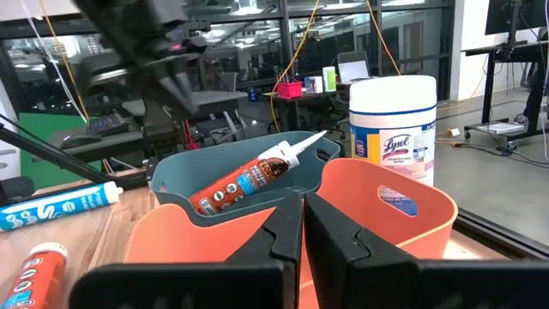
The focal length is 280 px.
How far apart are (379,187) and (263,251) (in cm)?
31.0

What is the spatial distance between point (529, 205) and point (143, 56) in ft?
8.912

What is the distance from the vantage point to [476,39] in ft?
16.121

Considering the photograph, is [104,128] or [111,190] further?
[104,128]

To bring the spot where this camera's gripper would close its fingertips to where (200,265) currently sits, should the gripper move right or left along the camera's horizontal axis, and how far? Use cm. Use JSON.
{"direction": "left", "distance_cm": 2.0}

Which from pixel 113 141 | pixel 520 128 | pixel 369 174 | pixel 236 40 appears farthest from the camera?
pixel 236 40

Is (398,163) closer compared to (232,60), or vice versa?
(398,163)

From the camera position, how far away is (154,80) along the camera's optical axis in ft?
1.129

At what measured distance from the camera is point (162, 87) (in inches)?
13.76

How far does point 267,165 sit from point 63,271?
33.3 cm

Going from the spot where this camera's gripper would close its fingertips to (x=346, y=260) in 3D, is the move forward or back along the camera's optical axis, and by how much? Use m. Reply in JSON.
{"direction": "back", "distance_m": 0.050}

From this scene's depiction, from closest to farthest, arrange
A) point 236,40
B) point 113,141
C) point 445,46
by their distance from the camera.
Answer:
point 113,141, point 236,40, point 445,46

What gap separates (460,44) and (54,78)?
637.9cm

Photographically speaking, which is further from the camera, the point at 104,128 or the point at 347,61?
the point at 347,61

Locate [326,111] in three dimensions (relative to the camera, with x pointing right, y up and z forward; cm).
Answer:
(63.1, 56.7, 355.2)

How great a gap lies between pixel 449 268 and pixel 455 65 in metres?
6.207

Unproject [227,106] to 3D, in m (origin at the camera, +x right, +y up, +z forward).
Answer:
(-0.219, 0.218, 1.246)

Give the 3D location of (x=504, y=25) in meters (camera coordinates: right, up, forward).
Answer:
(2.373, 1.357, 2.872)

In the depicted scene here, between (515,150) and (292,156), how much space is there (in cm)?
368.9

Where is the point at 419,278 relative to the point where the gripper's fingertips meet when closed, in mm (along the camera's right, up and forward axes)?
(8, 3, -74)

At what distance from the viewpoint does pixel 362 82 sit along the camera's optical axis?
0.392 metres

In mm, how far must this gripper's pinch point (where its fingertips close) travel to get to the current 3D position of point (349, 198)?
269

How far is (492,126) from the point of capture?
3326mm

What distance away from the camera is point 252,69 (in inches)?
161.30

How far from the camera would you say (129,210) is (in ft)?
2.026

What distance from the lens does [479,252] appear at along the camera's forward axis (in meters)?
0.344

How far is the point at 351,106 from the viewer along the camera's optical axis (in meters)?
0.398
